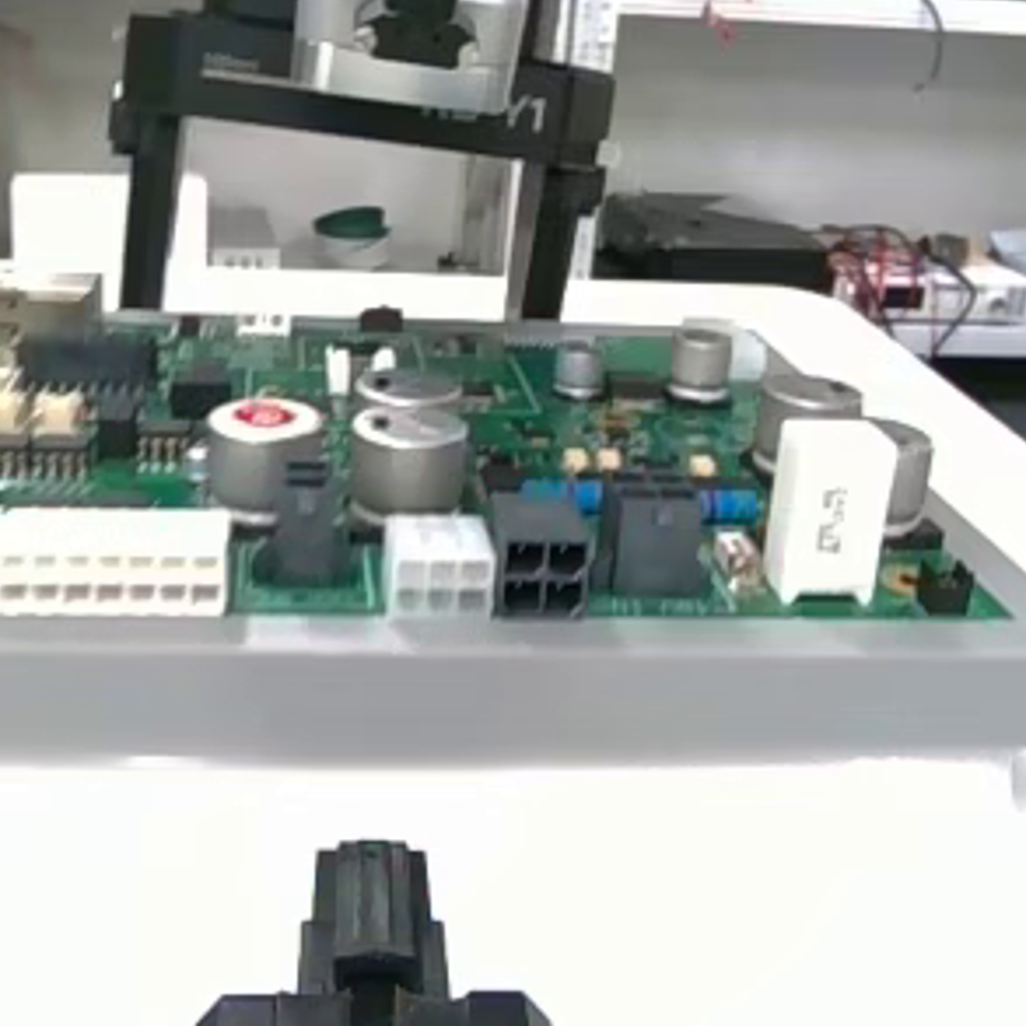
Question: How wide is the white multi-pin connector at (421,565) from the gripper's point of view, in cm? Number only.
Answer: 1.5

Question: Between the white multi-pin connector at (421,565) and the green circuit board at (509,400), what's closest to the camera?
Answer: white multi-pin connector

